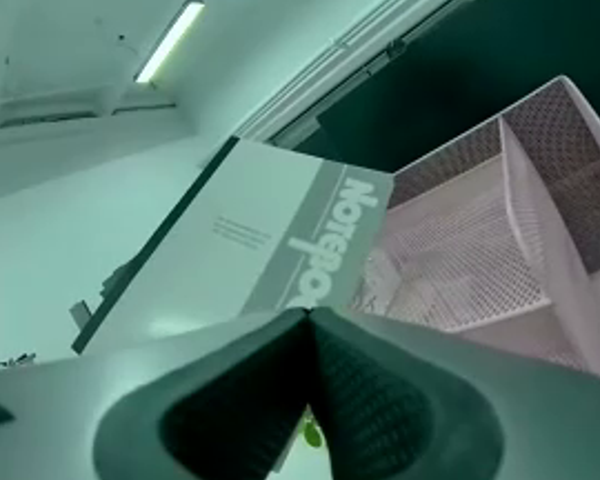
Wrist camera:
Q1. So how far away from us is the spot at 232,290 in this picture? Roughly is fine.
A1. 0.2 m

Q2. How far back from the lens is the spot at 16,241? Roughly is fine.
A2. 2.6 m

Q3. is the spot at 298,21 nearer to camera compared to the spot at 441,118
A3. no

